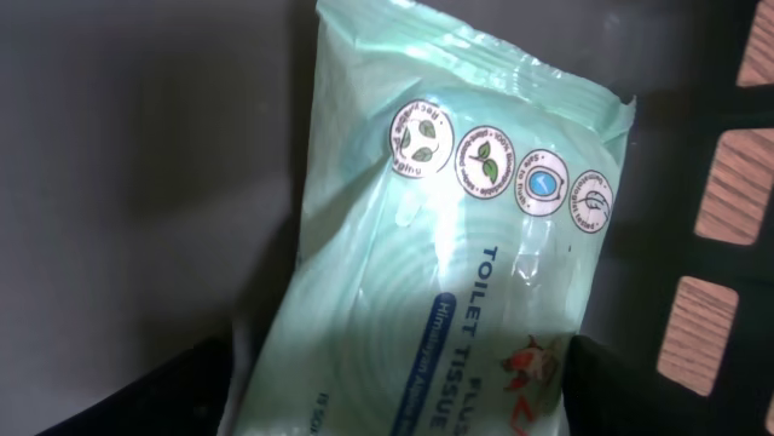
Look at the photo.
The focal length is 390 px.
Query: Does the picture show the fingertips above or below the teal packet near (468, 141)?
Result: Below
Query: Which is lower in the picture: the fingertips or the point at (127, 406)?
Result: The point at (127, 406)
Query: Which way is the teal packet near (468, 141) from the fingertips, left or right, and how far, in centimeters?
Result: Right: 1.6 centimeters
